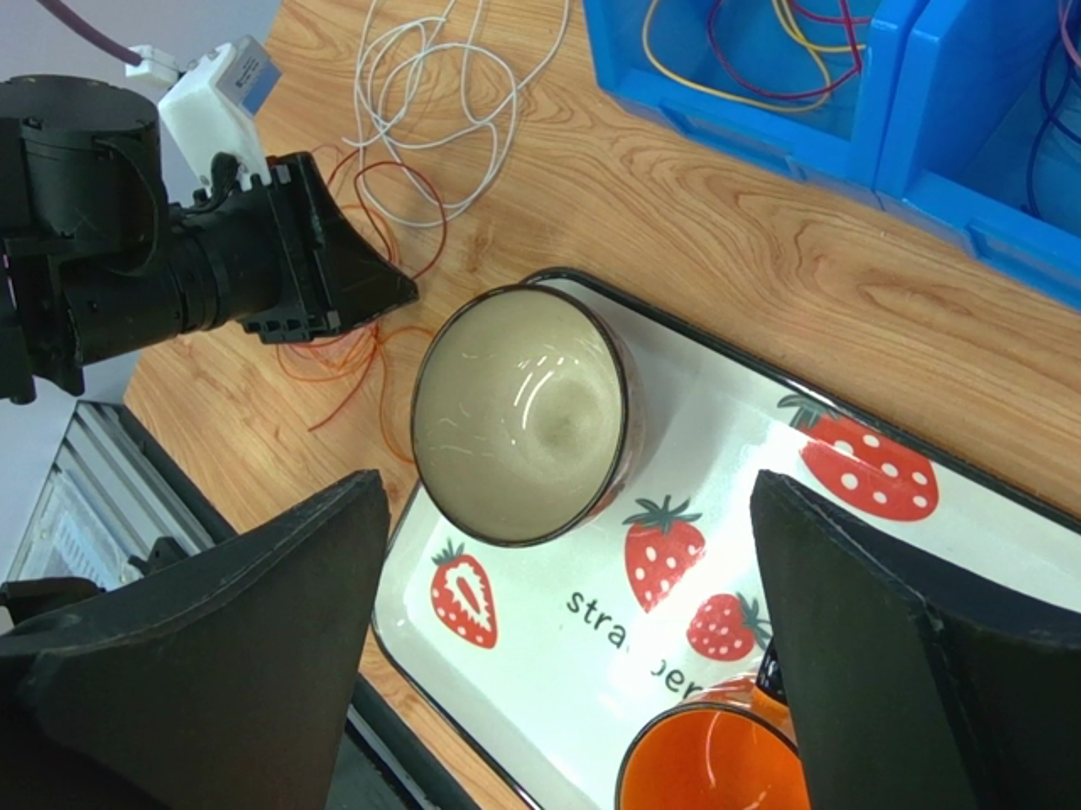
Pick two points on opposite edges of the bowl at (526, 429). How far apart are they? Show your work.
Actual size ≈ 12.8 cm
Opposite edges: (515, 285), (535, 544)
Apparent size = √((535 − 515)² + (544 − 285)²) = 260 px
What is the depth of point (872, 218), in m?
0.345
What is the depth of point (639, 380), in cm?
35.6
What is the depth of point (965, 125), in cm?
28.9
